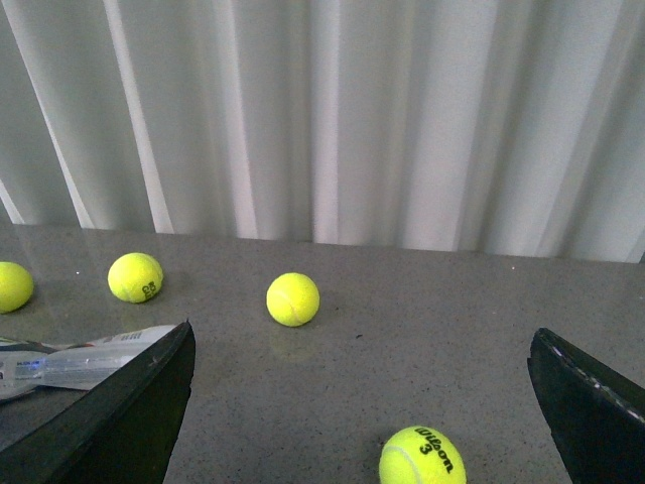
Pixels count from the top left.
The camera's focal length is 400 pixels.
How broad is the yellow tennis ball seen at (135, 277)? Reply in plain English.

Probably around 6.8 cm.

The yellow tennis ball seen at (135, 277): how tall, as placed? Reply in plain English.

It stands 6.2 cm high.

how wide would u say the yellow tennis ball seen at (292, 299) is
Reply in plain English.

That'd be about 6.7 cm.

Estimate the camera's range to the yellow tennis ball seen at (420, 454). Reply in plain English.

The camera is 30.2 cm from the yellow tennis ball seen at (420, 454).

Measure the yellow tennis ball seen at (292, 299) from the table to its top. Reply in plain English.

It stands 6.1 cm high.

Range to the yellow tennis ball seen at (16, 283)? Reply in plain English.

Approximately 52.7 cm.

